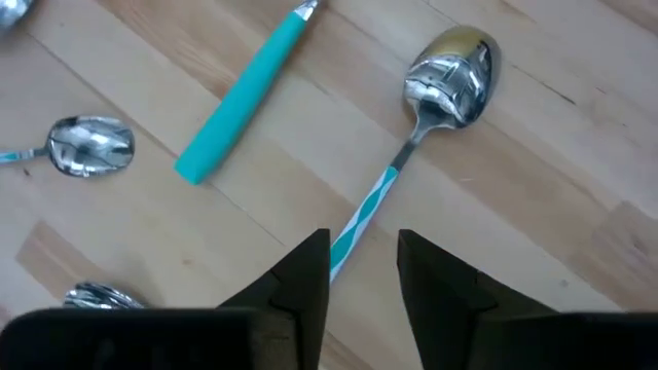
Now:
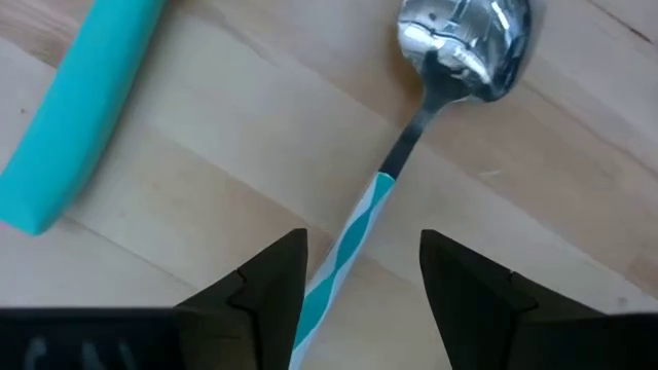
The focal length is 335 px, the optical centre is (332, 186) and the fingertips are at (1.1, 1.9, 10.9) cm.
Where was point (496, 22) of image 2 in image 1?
[469, 84]
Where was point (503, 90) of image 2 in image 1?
[470, 122]
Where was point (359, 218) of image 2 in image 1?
[374, 192]
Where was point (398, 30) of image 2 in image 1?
[406, 85]
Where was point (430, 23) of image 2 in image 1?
[428, 81]
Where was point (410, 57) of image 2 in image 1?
[411, 101]
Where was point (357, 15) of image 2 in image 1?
[386, 78]
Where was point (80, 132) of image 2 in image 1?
[228, 132]
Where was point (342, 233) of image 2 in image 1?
[363, 201]
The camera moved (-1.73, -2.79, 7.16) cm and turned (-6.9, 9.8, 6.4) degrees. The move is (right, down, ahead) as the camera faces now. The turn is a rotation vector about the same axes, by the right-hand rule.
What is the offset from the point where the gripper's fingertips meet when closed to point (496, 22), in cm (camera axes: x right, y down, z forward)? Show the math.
Match in image 1: (469, 84)
Lens distortion: small
Corrected for the turn = (469, 84) rotated by (6.9, -9.8, -6.4) degrees = (397, 33)
Shift in x = 397 - 496 = -99 px
Pixels from centre = 397 - 332 = 65 px
Depth = (focal length * move right - pixels from centre * move ahead) / shift = (335 * (-1.73) - 65 * 7.16) / (-99) = (-579.55 - 465.4) / (-99) = -1044.95 / (-99) = 10.6 cm
Right of the camera = (x - centre x) * depth / focal length = (496 - 332) * 10.6 / 335 = 5.2 cm
Down from the camera = (y - centre y) * depth / focal length = (22 - 186) * 10.6 / 335 = -5.2 cm
From the fingertips = (right, down, depth) - fingertips = (5.2, -5.2, 10.6) - (1.1, 1.9, 10.9) = (4.1, -7.1, -0.3) cm
Between the fingers? no
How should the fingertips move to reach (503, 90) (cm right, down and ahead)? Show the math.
Match in image 1: (470, 122)
Lens distortion: small
Corrected for the turn = (470, 122) rotated by (6.9, -9.8, -6.4) degrees = (400, 72)
Shift in x = 400 - 503 = -103 px
Pixels from centre = 400 - 332 = 68 px
Depth = (focal length * move right - pixels from centre * move ahead) / shift = (335 * (-1.73) - 68 * 7.16) / (-103) = (-579.55 - 486.88) / (-103) = -1066.43 / (-103) = 10.4 cm
Right of the camera = (x - centre x) * depth / focal length = (503 - 332) * 10.4 / 335 = 5.3 cm
Down from the camera = (y - centre y) * depth / focal length = (90 - 186) * 10.4 / 335 = -3.0 cm
From the fingertips = (right, down, depth) - fingertips = (5.3, -3.0, 10.4) - (1.1, 1.9, 10.9) = (4.2, -4.9, -0.5) cm
Between the fingers? no
